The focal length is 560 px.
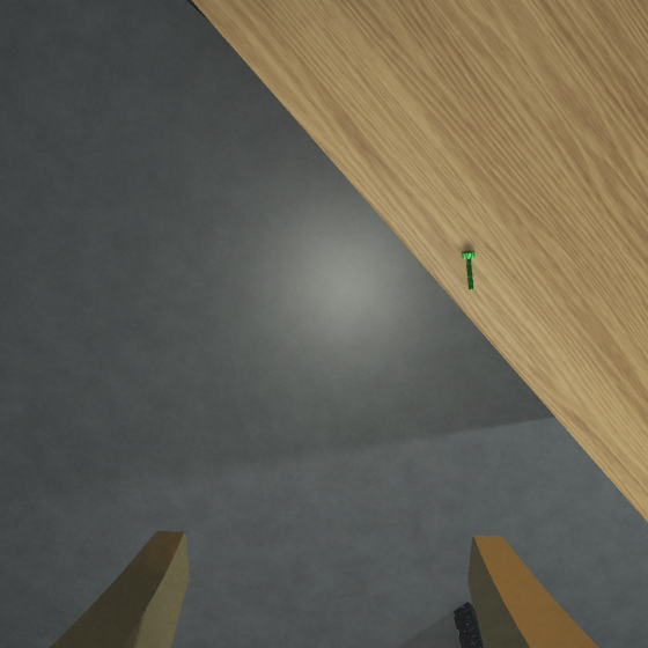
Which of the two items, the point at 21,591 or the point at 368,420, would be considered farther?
the point at 21,591

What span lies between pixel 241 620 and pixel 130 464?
0.518m

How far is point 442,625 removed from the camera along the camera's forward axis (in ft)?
4.703

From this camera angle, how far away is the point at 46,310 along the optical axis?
1165 millimetres

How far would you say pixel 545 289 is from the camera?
416 millimetres

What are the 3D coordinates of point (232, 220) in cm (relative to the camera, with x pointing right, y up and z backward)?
(-18.1, 20.4, -110.1)

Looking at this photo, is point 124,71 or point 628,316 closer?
point 628,316

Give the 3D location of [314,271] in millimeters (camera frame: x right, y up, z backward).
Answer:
(-20, 107, -1133)

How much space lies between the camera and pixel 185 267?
1133 mm

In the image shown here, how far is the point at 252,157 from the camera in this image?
1.062 meters

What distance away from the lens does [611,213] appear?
1.304ft

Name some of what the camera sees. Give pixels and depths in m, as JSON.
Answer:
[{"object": "bolt", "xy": [469, 266], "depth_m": 0.405}]

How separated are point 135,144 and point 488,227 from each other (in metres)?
0.851

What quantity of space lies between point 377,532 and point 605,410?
0.997 metres

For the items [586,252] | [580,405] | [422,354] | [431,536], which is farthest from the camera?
[431,536]

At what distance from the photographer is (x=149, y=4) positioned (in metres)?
0.979

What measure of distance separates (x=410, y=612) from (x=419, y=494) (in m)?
0.355

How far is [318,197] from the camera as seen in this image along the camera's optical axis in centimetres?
108.4
